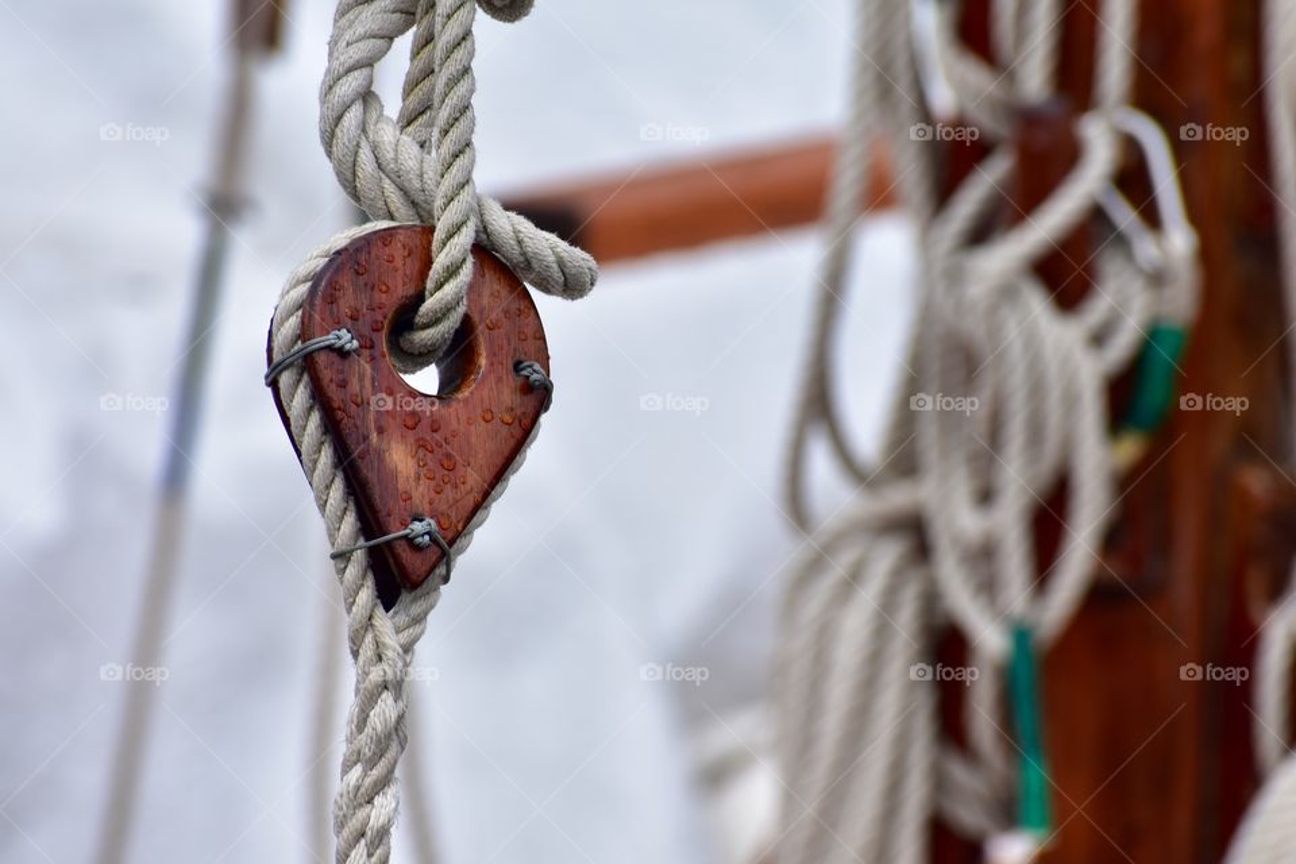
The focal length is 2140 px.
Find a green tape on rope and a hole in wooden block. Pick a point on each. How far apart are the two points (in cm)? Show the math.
Green tape on rope: pixel (1028, 735), depth: about 128.2 cm
Hole in wooden block: pixel (448, 363), depth: about 74.3 cm
Offset across the image: about 36.1 cm
Depth offset = 128.2 - 74.3 = 53.9 cm
Distance = sqrt(offset across the image^2 + depth offset^2) = sqrt(36.1^2 + 53.9^2) = 64.9 cm
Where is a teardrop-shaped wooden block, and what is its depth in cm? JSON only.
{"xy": [408, 420], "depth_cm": 72.2}
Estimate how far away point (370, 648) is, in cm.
69.8
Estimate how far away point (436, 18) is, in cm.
71.5
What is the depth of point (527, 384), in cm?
74.0
